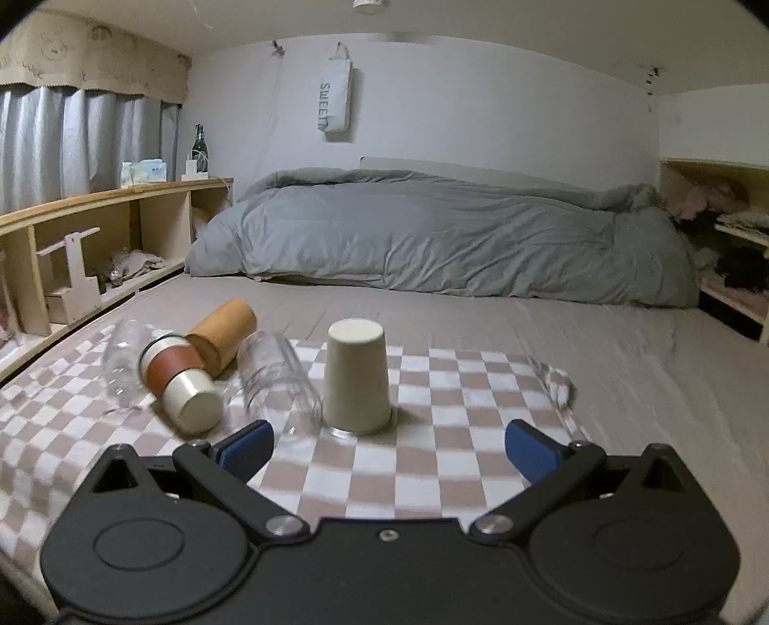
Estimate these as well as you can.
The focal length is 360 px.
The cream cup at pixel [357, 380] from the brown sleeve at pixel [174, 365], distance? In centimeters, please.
20.0 centimeters

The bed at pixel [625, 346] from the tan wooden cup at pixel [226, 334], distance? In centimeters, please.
85.6 centimeters

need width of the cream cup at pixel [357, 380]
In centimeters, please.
6.4 centimeters

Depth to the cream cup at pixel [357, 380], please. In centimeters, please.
34.4 centimeters

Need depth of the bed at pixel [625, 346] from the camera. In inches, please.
29.6 inches

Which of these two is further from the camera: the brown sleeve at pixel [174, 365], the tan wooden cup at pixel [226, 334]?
The tan wooden cup

